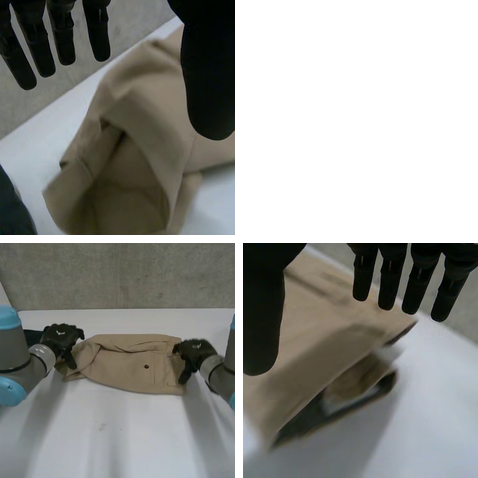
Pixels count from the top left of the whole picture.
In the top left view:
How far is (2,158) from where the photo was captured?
18.31 inches

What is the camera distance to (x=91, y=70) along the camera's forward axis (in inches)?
25.38

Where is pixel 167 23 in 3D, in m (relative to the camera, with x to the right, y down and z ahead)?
(0.180, -0.339, 0.750)

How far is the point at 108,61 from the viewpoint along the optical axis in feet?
2.202

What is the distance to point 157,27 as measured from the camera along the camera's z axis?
0.753 metres

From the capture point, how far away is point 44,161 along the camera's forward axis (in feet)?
1.342

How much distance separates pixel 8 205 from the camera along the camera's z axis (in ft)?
0.690

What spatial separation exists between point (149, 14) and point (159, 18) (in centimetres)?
4.8

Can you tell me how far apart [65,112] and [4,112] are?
167mm

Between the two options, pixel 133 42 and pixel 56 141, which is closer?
pixel 56 141

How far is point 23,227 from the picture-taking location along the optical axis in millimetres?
190

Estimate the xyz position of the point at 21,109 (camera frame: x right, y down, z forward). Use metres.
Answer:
(-0.268, -0.022, 0.548)

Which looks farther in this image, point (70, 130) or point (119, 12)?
point (119, 12)

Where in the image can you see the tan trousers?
(140, 146)

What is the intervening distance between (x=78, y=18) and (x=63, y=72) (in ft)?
0.528

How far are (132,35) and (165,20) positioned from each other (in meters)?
0.164

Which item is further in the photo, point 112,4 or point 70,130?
point 112,4

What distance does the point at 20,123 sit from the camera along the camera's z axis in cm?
55.4
